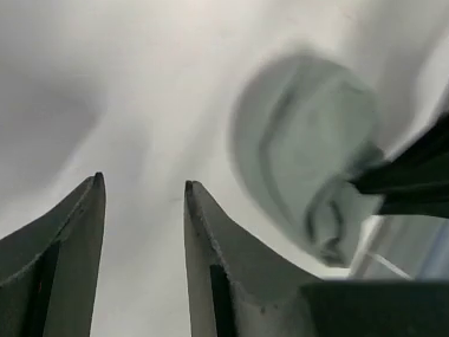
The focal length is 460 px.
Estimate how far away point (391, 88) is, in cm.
29.1
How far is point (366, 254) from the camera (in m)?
0.32
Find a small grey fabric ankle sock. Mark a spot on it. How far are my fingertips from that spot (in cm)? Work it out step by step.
Where the fingertips would meet: pixel (144, 189), depth: about 14.9 cm
Small grey fabric ankle sock: pixel (304, 130), depth: about 25.7 cm
Ahead = object depth - fingertip depth = 25.7 - 14.9 = 10.8 cm
Right of the fingertips: about 8.5 cm
Down from the fingertips: about -2.0 cm
Straight-line distance = sqrt(ahead^2 + right^2 + down^2) = sqrt(10.8^2 + 8.5^2 + (-2.0)^2) = 13.9 cm
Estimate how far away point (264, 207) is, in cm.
25.4
